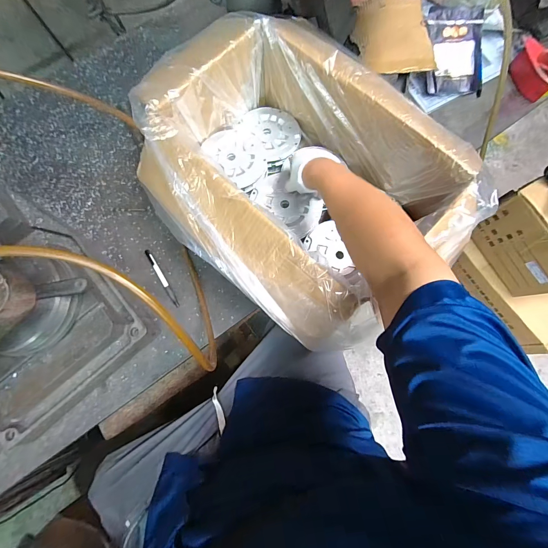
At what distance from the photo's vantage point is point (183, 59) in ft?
1.627

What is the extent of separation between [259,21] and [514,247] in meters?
0.760

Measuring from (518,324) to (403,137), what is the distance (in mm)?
700

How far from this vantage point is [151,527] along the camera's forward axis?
492 mm

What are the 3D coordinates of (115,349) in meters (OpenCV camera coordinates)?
(-0.297, 0.141, 0.577)

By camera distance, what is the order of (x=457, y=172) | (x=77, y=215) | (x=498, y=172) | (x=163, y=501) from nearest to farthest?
(x=457, y=172) < (x=163, y=501) < (x=77, y=215) < (x=498, y=172)

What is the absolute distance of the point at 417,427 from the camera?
0.214m

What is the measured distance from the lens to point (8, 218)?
1.910 feet

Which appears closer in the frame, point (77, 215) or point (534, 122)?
point (77, 215)

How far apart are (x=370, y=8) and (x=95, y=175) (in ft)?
2.329

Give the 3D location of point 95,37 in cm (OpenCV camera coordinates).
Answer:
(-51.5, -68.4, 86.2)

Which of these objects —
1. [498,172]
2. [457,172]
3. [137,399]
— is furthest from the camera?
[498,172]

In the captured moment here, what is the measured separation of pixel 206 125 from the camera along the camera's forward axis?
0.566 m

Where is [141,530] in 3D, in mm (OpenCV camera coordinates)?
(-212, 409, 499)

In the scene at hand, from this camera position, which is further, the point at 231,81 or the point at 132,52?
the point at 132,52

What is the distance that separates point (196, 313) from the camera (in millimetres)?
616

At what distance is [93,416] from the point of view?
589mm

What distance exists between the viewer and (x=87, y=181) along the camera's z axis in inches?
26.96

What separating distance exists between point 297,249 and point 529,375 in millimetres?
268

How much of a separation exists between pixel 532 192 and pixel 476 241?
0.674 feet

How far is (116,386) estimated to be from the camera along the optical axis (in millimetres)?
595

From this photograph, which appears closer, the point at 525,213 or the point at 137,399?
the point at 525,213

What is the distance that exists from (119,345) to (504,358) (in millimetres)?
583
